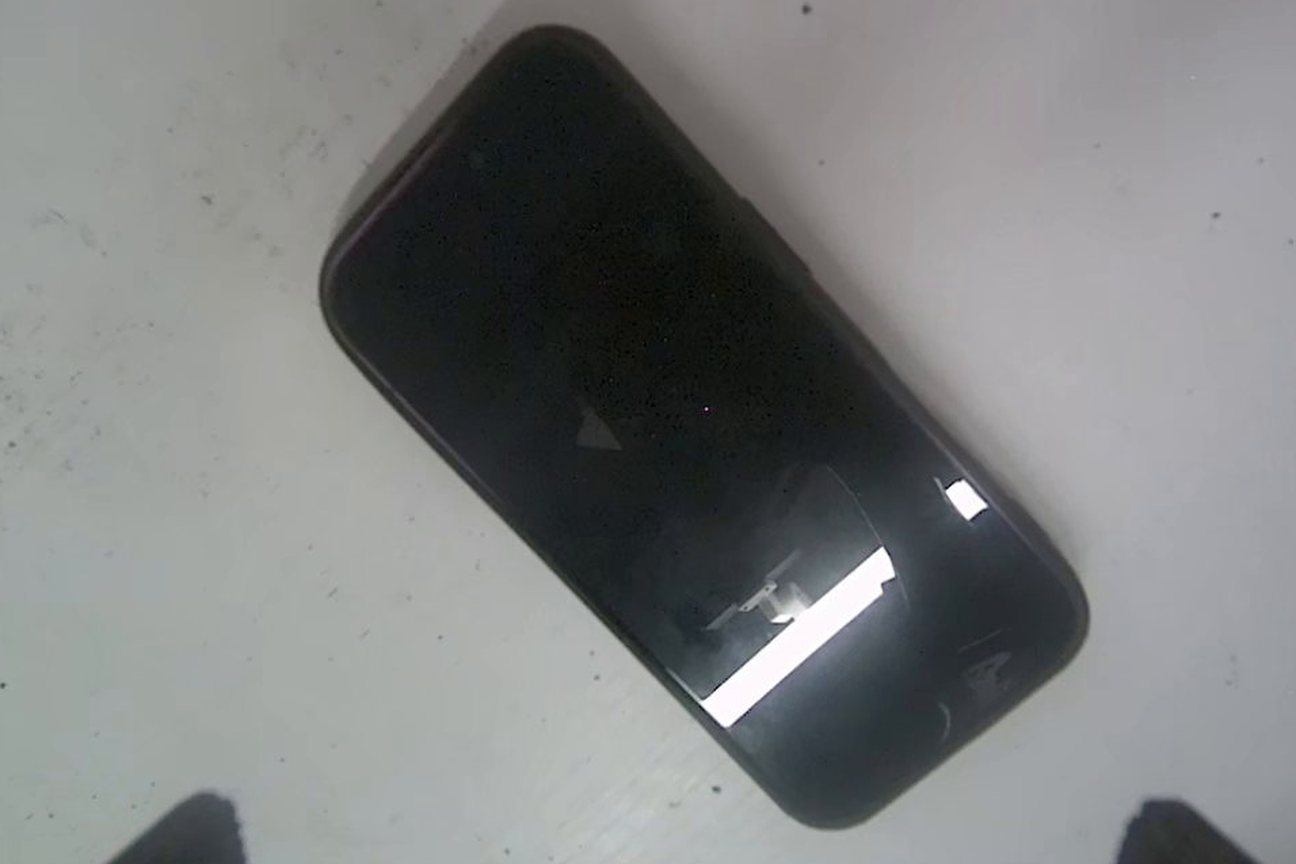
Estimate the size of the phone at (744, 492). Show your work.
Actual size ~ 15.0 cm
Endpoints: (420, 141), (971, 737)
Apparent size = sqrt((971 - 420)**2 + (737 - 141)**2) = 812 px
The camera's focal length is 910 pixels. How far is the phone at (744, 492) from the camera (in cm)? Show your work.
Depth = focal length * actual size / apparent size = 910 * 15.0 / 812 = 16.8 cm
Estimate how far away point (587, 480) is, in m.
0.178
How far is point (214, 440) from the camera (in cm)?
19.6
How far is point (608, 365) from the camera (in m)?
0.173
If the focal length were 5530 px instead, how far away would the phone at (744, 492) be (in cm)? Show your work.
Depth = focal length * actual size / apparent size = 5530 * 15.0 / 812 = 102.2 cm
